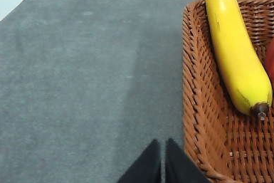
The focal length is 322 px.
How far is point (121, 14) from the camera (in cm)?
52.1
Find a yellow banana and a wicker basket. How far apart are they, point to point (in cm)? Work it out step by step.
Yellow banana: at (236, 50), depth ≈ 31.2 cm
Wicker basket: at (214, 170), depth ≈ 18.5 cm
Difference in the image plane ≈ 8.8 cm
Depth difference = 31.2 - 18.5 = 12.7 cm
Distance = √(difference in the image plane² + depth difference²) = √(8.8² + 12.7²) = 15.5 cm
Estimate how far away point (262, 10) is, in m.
0.40
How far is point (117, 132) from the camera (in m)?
0.29
